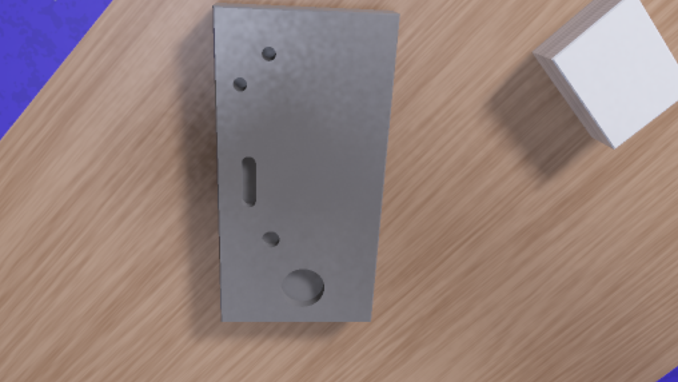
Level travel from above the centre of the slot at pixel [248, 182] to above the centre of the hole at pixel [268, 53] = 0.044 metres
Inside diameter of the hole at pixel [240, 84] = 0.005 metres
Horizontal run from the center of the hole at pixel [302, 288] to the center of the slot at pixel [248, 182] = 0.046 metres
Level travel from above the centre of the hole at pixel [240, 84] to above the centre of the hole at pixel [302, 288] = 0.078 metres
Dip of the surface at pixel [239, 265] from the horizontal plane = 0 deg
